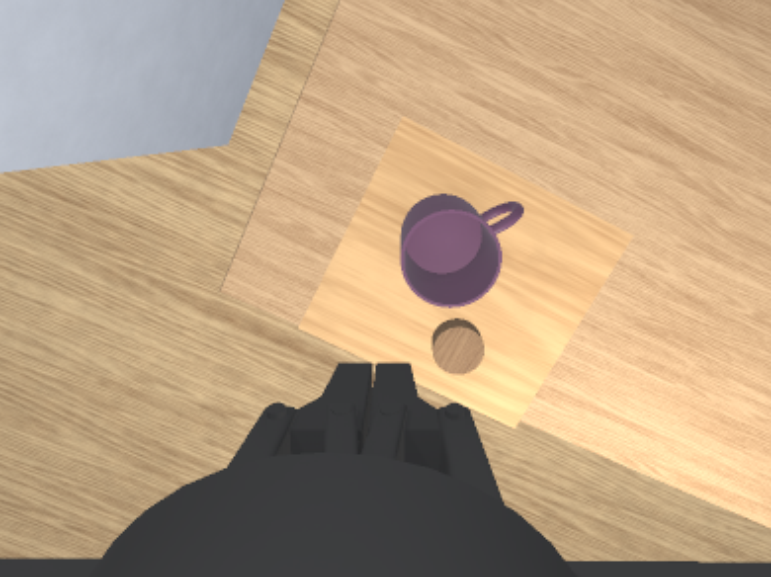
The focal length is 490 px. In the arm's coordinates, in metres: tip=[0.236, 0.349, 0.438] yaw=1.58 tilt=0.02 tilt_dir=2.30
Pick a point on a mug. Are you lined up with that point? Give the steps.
Mug: at (453, 249)
Spot straight below the gripper: (394, 197)
Error right in the picture ≈ 0.061 m
Error up in the picture ≈ -0.056 m
Picture right, in the arm's axes = (cos(yaw), sin(yaw)) = (cos(1.58), sin(1.58)) = (-0.009, 1.000)
Picture up, in the arm's axes = (-sin(yaw), cos(yaw)) = (-1.000, -0.009)
Move = error right × picture right + error up × picture up = 0.061 × (-0.009, 1.000) + (-0.056) × (-1.000, -0.009) = (0.055, 0.062) m
New position = tip + move = (0.236, 0.349) + (0.055, 0.062) = (0.291, 0.411) m
Distance to move = √(0.055² + 0.062²) = 0.083 m
Lined up (within 0.02 m)? 0.083 ≥ 0.02, so no
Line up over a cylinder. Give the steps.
Cylinder: at (457, 346)
Spot straight below the gripper: (394, 197)
Error right in the picture ≈ 0.066 m
Error up in the picture ≈ -0.157 m
Picture right, in the arm's axes = (cos(yaw), sin(yaw)) = (cos(1.58), sin(1.58)) = (-0.009, 1.000)
Picture up, in the arm's axes = (-sin(yaw), cos(yaw)) = (-1.000, -0.009)
Move = error right × picture right + error up × picture up = 0.066 × (-0.009, 1.000) + (-0.157) × (-1.000, -0.009) = (0.156, 0.067) m
New position = tip + move = (0.236, 0.349) + (0.156, 0.067) = (0.392, 0.416) m
Distance to move = √(0.156² + 0.067²) = 0.170 m
Lined up to begin with (within 0.02 m)? 0.170 ≥ 0.02, so no
